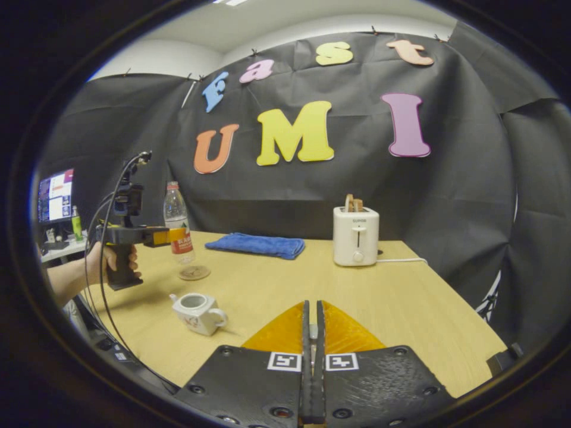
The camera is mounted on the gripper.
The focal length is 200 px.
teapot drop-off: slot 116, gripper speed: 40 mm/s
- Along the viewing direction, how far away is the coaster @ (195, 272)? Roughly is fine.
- roughly 45 centimeters
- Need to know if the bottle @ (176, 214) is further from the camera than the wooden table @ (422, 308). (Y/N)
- Y
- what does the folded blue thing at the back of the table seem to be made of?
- soft fabric
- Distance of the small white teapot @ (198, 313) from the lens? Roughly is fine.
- roughly 21 centimeters
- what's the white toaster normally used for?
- it's used for toasting slices of bread.
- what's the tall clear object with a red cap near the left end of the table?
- a plastic drink bottle
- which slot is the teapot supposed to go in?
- the teapot should go in slot 116.
